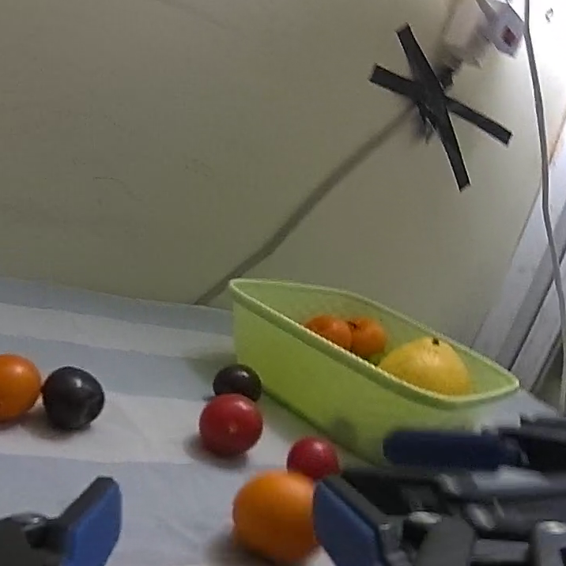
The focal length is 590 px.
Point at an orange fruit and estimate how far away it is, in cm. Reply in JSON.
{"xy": [275, 503], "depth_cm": 20.0}
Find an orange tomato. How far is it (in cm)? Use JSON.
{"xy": [367, 333], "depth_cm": 44.1}
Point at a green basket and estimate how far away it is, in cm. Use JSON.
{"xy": [341, 394], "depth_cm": 31.4}
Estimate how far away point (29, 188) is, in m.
0.407
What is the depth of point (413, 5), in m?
0.474
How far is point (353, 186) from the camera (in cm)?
54.4
